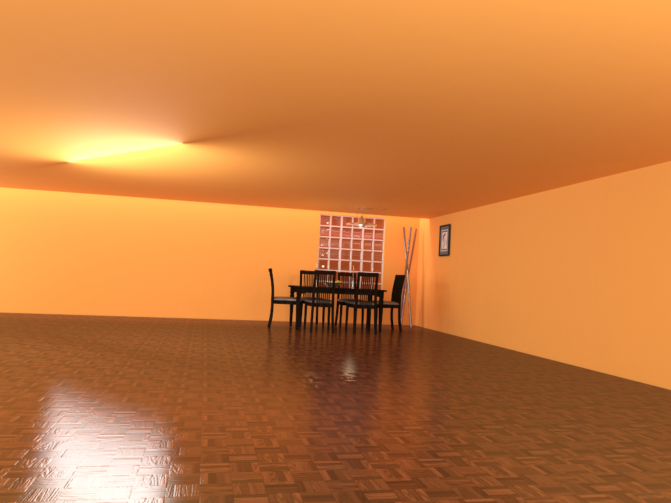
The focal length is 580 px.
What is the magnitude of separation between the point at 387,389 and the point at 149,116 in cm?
238

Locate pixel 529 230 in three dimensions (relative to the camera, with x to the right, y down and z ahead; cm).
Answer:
(210, -23, 630)

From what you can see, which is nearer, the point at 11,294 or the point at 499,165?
the point at 499,165

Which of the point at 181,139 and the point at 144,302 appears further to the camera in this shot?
the point at 144,302

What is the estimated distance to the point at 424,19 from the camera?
7.36 feet

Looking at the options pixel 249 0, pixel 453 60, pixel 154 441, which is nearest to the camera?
pixel 249 0

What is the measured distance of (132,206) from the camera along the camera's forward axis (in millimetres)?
8597

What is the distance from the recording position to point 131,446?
230 cm

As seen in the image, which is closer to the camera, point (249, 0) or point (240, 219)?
point (249, 0)

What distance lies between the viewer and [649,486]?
212 cm

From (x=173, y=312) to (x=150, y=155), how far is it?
13.1 ft

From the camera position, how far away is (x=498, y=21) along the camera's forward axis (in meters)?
2.23

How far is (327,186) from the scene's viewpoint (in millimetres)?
6460

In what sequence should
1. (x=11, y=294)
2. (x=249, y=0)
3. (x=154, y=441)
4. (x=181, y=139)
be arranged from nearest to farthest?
1. (x=249, y=0)
2. (x=154, y=441)
3. (x=181, y=139)
4. (x=11, y=294)

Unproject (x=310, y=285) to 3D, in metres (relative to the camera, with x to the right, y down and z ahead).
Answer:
(-0.36, 0.51, 8.62)

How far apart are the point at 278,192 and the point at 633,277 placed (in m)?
4.00

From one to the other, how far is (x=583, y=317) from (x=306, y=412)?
11.0 ft

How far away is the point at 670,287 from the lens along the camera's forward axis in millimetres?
4339

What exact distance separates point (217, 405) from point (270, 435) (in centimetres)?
64

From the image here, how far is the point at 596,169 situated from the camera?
4838 mm

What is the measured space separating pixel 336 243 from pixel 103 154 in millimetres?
4632

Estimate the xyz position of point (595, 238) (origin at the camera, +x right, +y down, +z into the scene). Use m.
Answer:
(2.33, -0.11, 5.21)

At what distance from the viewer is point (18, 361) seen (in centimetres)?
414
